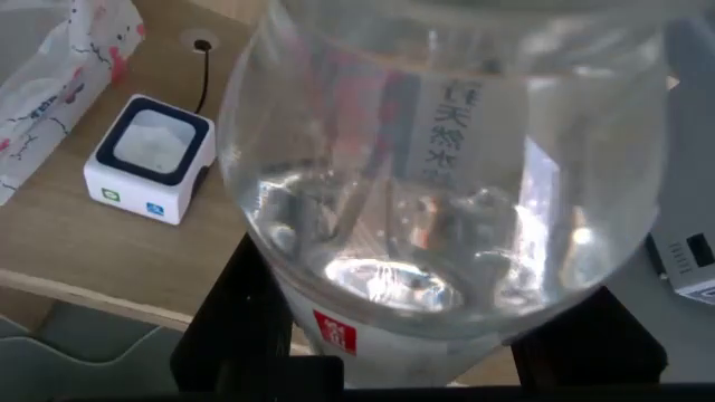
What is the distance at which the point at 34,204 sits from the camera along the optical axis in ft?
1.208

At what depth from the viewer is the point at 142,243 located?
386 mm

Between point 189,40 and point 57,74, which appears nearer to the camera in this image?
point 57,74

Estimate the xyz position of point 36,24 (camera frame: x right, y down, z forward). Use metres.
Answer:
(-0.393, -0.214, 0.446)

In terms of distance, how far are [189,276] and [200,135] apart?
0.153 m

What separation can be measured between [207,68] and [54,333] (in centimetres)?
78.1

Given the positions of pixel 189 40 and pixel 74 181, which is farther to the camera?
pixel 189 40

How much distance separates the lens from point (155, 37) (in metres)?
0.536

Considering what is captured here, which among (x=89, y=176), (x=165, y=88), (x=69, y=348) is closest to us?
(x=89, y=176)

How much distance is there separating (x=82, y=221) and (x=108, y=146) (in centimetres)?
8.6

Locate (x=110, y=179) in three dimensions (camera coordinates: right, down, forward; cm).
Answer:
(-24.3, -1.9, 35.8)

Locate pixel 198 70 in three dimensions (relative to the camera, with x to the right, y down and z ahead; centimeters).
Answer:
(-23.0, -18.6, 53.0)

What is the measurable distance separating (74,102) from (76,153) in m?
0.057

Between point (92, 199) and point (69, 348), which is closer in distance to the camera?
point (92, 199)

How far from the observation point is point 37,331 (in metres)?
0.845

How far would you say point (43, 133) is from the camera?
0.370m

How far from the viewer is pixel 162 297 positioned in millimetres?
367

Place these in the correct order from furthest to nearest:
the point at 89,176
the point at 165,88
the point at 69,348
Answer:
the point at 69,348, the point at 165,88, the point at 89,176

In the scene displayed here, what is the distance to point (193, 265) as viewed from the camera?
39.3cm

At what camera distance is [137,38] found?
0.479m

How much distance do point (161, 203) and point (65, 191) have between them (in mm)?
110

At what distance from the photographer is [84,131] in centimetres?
42.7

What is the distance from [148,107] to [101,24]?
12.1cm
